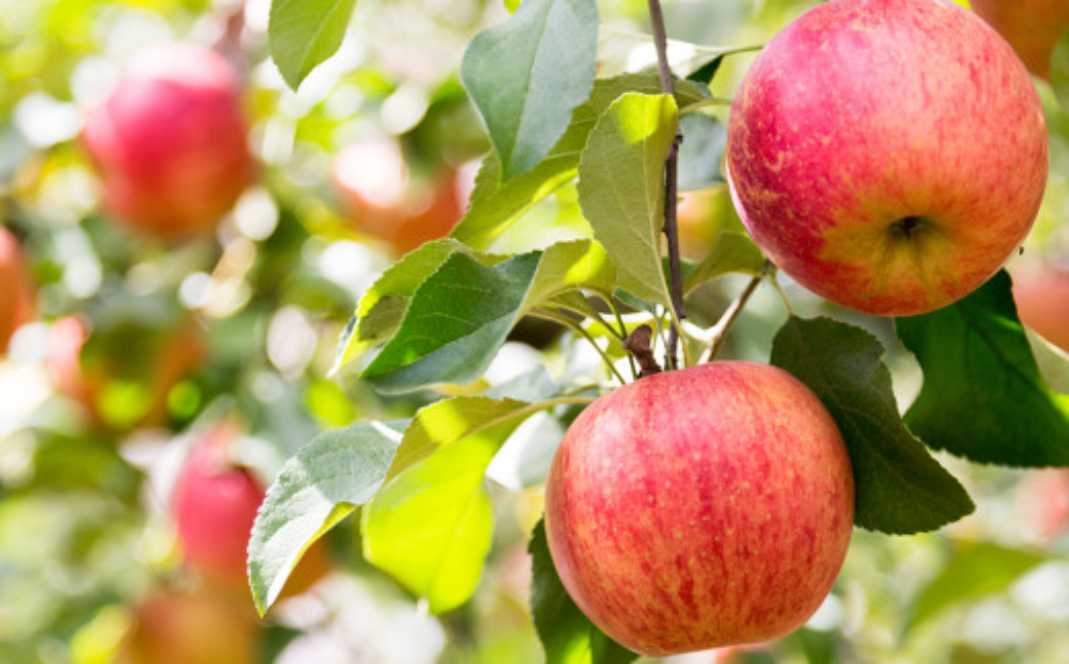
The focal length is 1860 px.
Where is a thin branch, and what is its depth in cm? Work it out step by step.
Pixel: (728, 321)
Endpoints: (702, 360), (759, 274)
Apparent size = √((759 − 702)² + (360 − 274)²) = 103 px
True size ≈ 2.8 cm
Distance from the camera = focal length × true size / apparent size = 1860 × 2.8 / 103 = 50.6 cm
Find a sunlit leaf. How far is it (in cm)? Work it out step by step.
Pixel: (630, 188)
Endpoints: (628, 93), (632, 292)
Apparent size = √((632 − 628)² + (292 − 93)²) = 199 px
True size ≈ 4.9 cm
Distance from the camera = focal length × true size / apparent size = 1860 × 4.9 / 199 = 45.8 cm
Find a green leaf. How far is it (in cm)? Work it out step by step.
Pixel: (551, 167)
Endpoints: (455, 237), (681, 81)
Apparent size = √((681 − 455)² + (237 − 81)²) = 275 px
True size ≈ 7.5 cm
Distance from the camera = focal length × true size / apparent size = 1860 × 7.5 / 275 = 50.7 cm
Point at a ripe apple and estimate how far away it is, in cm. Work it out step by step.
Pixel: (702, 506)
Endpoints: (558, 572), (841, 445)
Apparent size = √((841 − 558)² + (572 − 445)²) = 310 px
True size ≈ 7.4 cm
Distance from the camera = focal length × true size / apparent size = 1860 × 7.4 / 310 = 44.4 cm
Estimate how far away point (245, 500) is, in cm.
82.1
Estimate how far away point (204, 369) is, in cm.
85.1
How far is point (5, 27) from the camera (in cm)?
103.7
